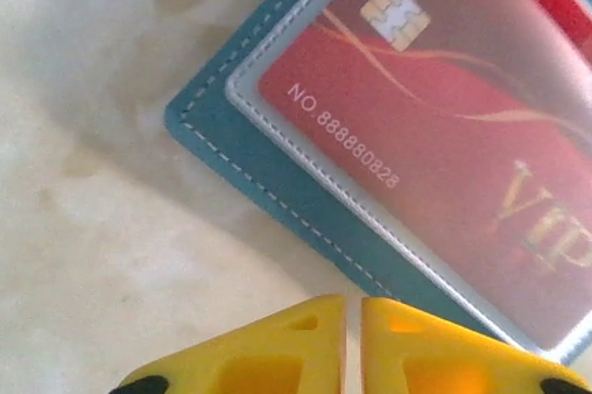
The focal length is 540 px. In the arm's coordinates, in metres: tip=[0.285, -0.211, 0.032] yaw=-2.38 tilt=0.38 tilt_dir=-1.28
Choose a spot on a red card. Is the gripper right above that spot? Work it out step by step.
Red card: pixel (468, 124)
Where the gripper would land: (338, 284)
Error right in the image ≈ 0.024 m
Error up in the image ≈ 0.034 m
Image right, in the arm's axes = (cos(yaw), sin(yaw)) = (cos(-2.38), sin(-2.38)) = (-0.724, -0.690)
Image up, in the arm's axes = (-sin(yaw), cos(yaw)) = (0.690, -0.724)
Move = error right × image right + error up × image up = 0.024 × (-0.724, -0.690) + 0.034 × (0.690, -0.724) = (0.006, -0.041) m
New position = tip + move = (0.285, -0.211) + (0.006, -0.041) = (0.291, -0.252) m
Distance to move = √(0.006² + (-0.041)²) = 0.041 m
Lined up (within 0.02 m)? 0.041 ≥ 0.02, so no
